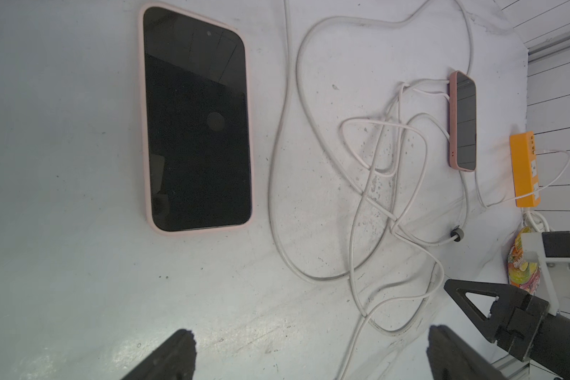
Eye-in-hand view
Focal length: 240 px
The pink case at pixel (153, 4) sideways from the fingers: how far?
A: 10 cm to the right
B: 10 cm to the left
B
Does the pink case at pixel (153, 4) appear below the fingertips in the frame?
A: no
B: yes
A
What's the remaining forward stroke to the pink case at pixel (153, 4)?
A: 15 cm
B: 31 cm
A
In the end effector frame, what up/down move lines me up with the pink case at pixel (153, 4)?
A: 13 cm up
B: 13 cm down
A
